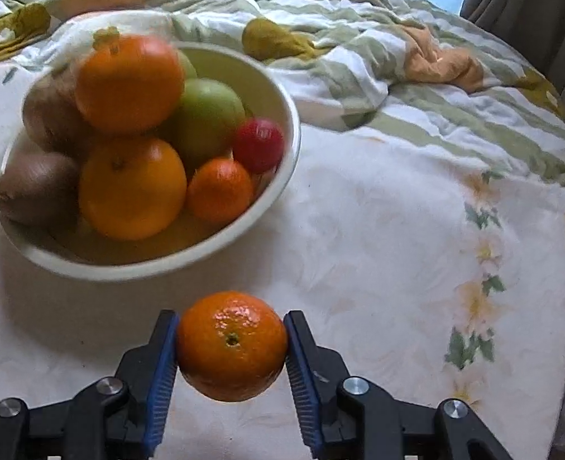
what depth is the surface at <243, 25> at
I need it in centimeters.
56.6 cm
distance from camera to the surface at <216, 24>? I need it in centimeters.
58.1 cm
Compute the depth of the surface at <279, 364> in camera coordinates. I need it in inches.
4.0 in
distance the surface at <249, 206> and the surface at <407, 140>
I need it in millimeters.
416 mm
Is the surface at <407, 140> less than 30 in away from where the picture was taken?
yes
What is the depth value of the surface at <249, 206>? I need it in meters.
0.176 m
